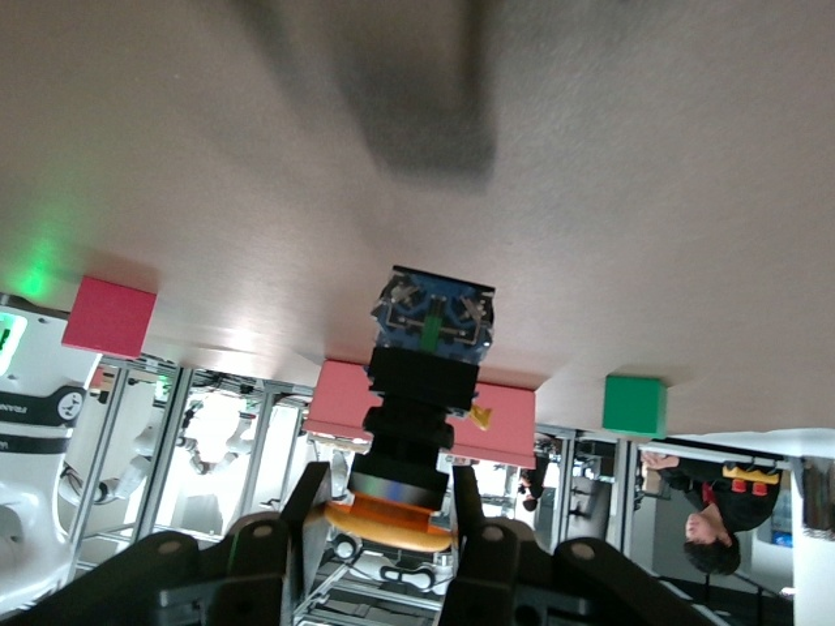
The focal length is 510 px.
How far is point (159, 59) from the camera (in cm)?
12.9
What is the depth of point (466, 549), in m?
0.111
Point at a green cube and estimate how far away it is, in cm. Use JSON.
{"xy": [636, 401], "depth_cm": 46.8}
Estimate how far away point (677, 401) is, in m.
0.566
